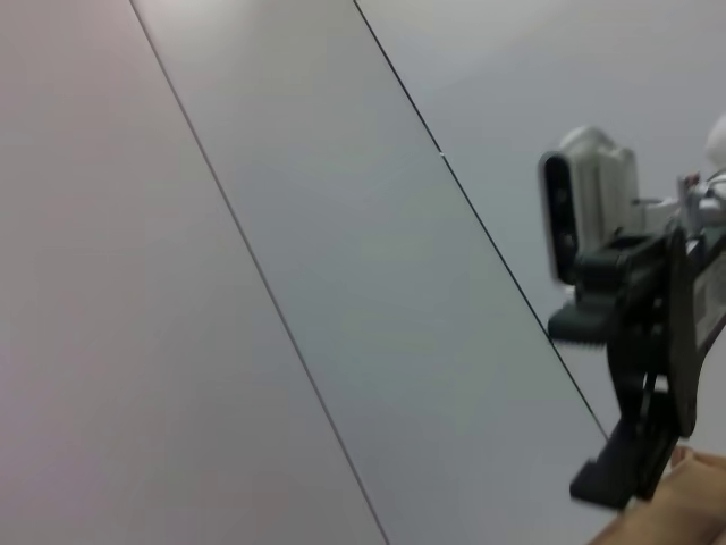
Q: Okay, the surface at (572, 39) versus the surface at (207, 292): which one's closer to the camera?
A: The surface at (207, 292)
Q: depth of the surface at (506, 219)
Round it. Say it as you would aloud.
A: Eighty-two centimetres
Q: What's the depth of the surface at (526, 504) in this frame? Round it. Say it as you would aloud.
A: Sixty-two centimetres
